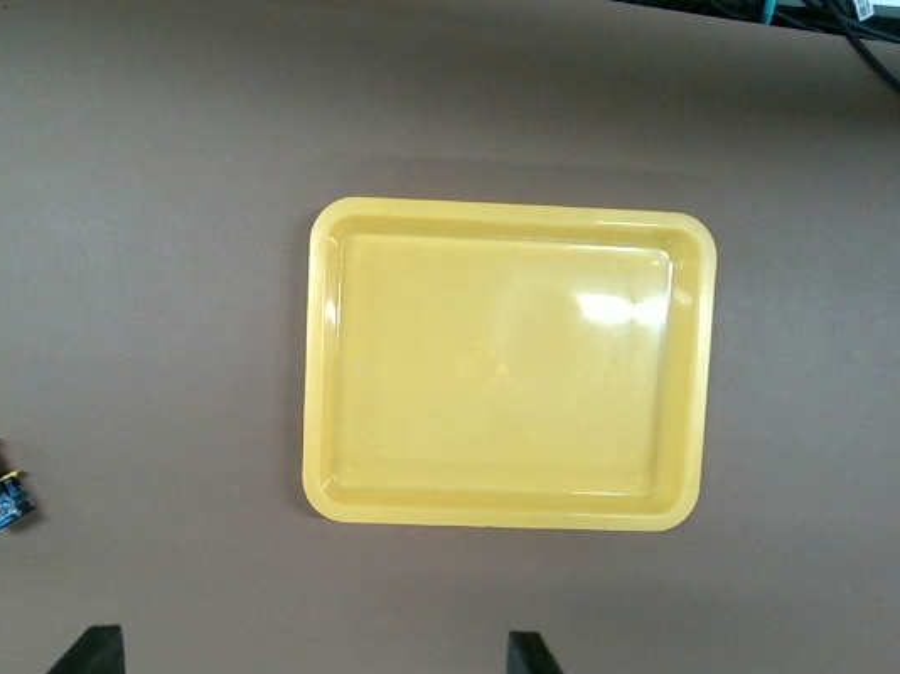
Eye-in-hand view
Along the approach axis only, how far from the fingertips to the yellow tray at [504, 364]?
40.3 cm more.
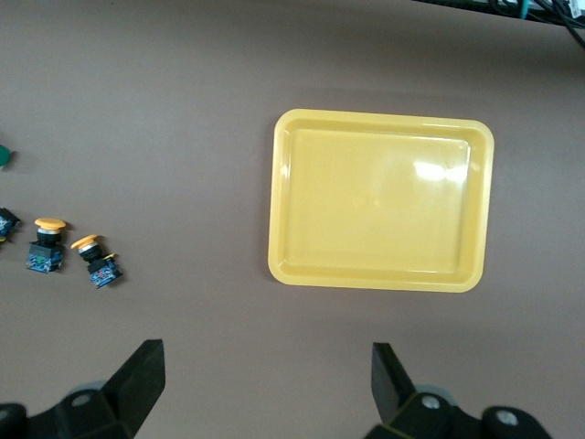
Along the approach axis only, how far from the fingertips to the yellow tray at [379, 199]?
40.3 cm more.
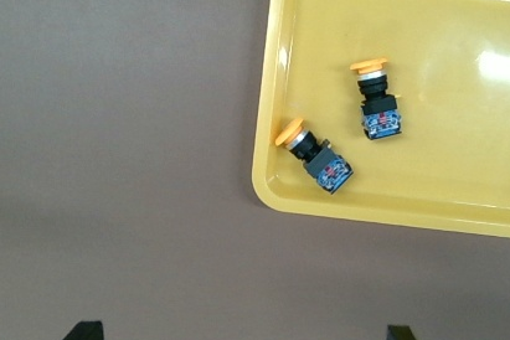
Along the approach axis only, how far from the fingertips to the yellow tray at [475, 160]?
34.4 cm more.
